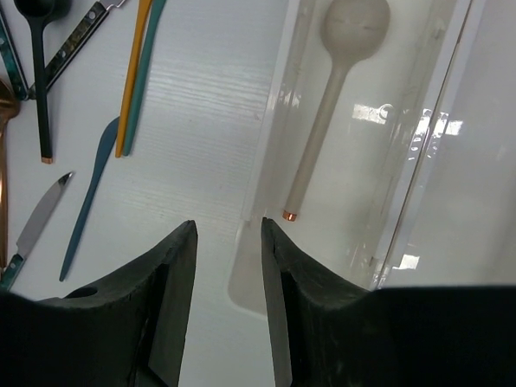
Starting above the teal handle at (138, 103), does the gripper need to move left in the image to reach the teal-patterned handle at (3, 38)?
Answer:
Yes.
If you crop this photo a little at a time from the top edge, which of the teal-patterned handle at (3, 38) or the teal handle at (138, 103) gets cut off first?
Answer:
The teal-patterned handle.
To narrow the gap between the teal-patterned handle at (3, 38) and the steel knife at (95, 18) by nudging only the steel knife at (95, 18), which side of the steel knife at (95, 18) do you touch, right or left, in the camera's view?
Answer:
Right.
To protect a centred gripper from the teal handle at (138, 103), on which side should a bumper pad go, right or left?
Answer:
Left.
